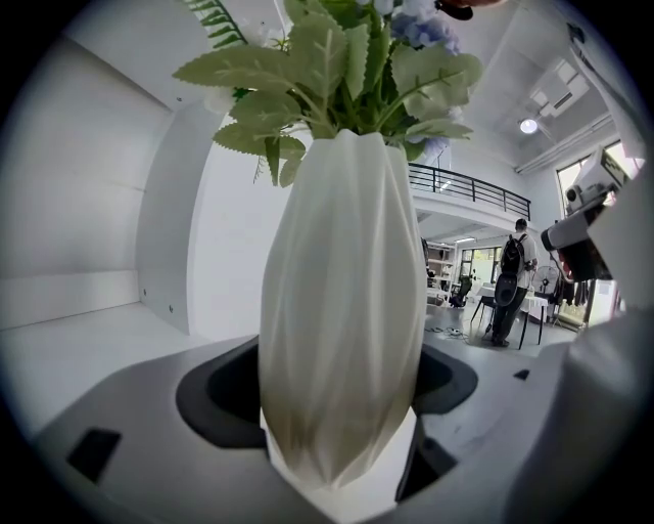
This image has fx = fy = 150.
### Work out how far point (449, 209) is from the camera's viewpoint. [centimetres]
359.5 cm.

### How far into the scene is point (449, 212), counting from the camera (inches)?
142.1 in.

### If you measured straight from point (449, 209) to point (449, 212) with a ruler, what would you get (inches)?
3.4 in.

